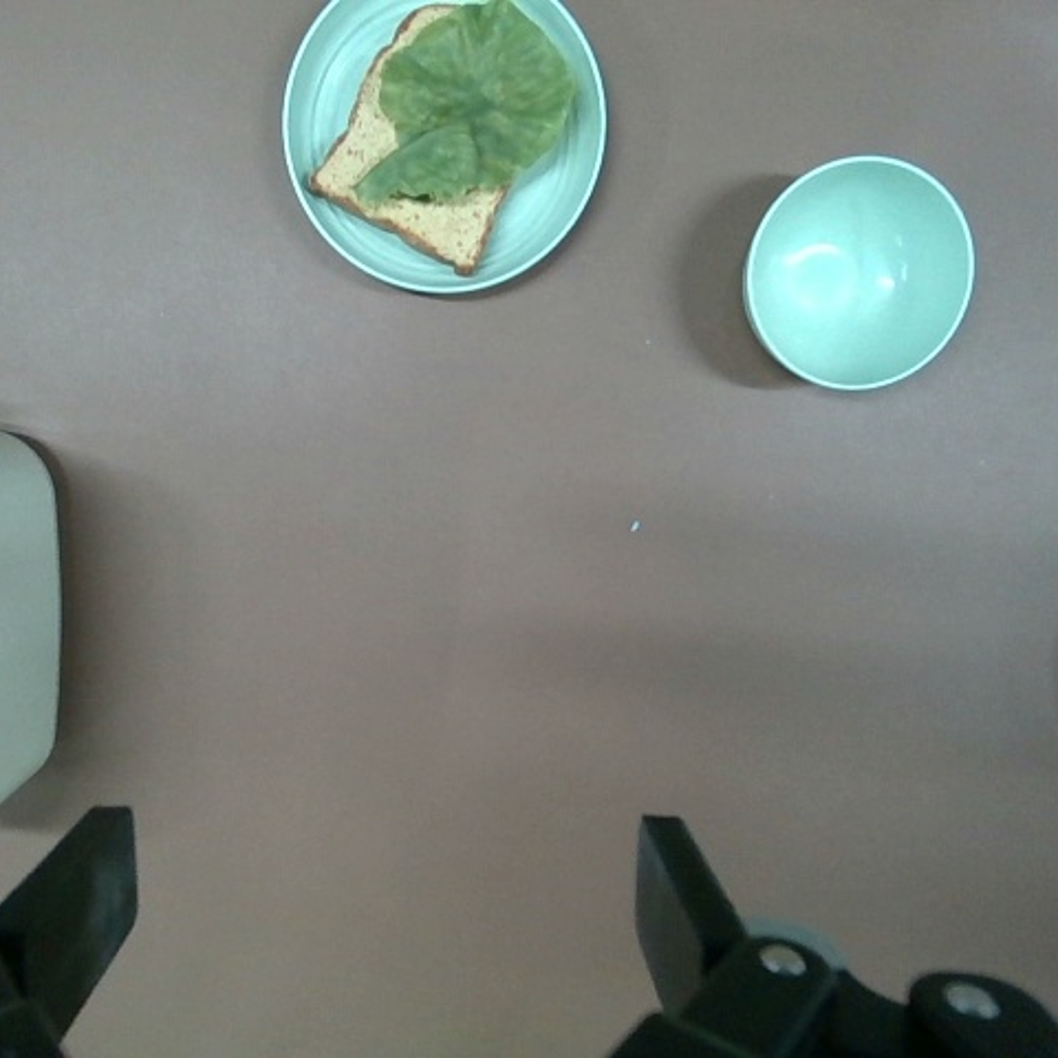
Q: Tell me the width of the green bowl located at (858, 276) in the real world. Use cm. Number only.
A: 13.1
